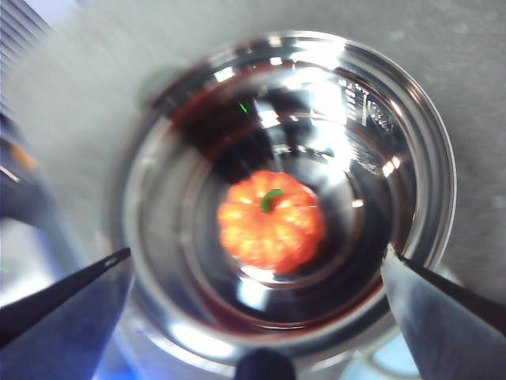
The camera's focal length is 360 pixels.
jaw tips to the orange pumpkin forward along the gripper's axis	137 millimetres
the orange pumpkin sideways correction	9 millimetres right
